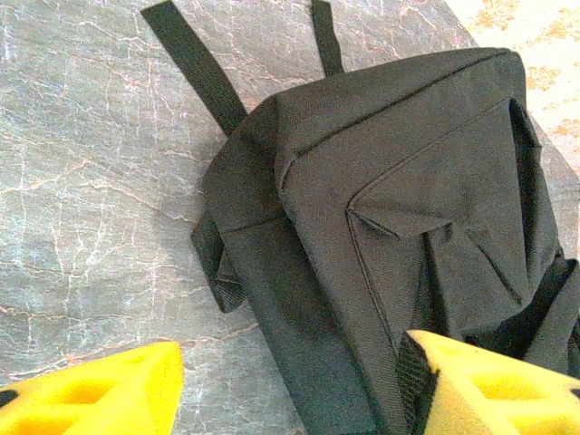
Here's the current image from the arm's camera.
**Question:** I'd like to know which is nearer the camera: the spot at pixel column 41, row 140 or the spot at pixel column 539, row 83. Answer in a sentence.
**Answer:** When the spot at pixel column 41, row 140 and the spot at pixel column 539, row 83 are compared by distance to the camera, the closer is the spot at pixel column 41, row 140.

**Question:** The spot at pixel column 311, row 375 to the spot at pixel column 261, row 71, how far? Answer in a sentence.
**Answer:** The 3D distance between the spot at pixel column 311, row 375 and the spot at pixel column 261, row 71 comes to 9.1in.

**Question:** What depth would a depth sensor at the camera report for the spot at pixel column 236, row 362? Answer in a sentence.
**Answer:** The estimated depth of the spot at pixel column 236, row 362 from the camera is 9.9in.

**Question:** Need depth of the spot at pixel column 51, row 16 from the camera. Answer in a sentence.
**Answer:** From the lens, the spot at pixel column 51, row 16 is about 8.0in away.

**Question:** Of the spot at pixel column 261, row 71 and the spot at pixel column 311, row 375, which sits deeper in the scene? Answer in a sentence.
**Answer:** Comparing the spot at pixel column 311, row 375 and the spot at pixel column 261, row 71, the more distant object is the spot at pixel column 261, row 71.

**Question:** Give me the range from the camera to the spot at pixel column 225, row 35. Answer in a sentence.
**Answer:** The z-distance from the camera to the spot at pixel column 225, row 35 is 10.6in.

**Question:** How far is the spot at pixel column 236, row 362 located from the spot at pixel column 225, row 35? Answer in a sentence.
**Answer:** Going straight from the spot at pixel column 236, row 362 to the spot at pixel column 225, row 35 covers 9.5in.

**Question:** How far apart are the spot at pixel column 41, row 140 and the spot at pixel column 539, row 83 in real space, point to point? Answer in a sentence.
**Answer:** Between the spot at pixel column 41, row 140 and the spot at pixel column 539, row 83, the distance is 26.3in.

